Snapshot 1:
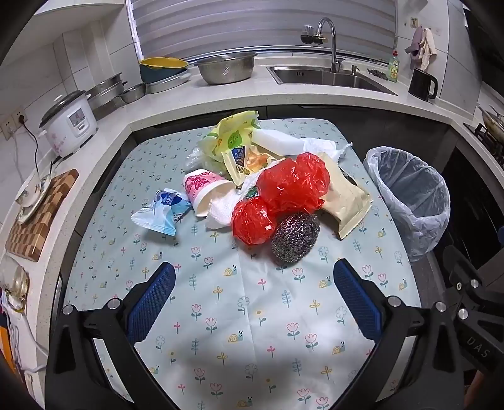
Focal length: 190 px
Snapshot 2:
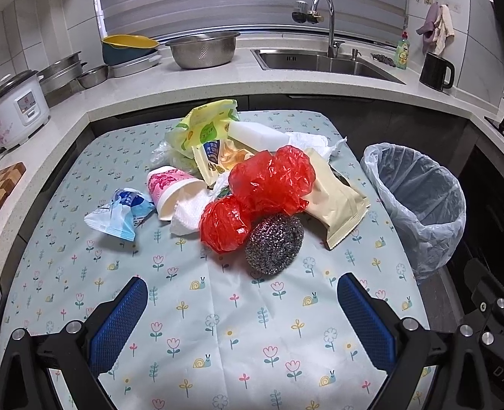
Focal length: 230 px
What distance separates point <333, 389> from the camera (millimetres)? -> approx. 176 millimetres
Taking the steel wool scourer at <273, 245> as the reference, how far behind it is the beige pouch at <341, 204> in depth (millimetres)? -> approx. 44 millimetres
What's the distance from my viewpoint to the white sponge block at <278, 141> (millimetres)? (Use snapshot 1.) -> approx. 365 millimetres
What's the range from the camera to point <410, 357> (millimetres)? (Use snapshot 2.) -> approx. 49 millimetres
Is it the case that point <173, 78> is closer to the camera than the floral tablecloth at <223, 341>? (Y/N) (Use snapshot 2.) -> N
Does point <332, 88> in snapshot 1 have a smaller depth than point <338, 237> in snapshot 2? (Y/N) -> N
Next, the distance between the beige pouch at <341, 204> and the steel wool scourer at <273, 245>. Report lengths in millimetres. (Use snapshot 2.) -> approx. 112 millimetres
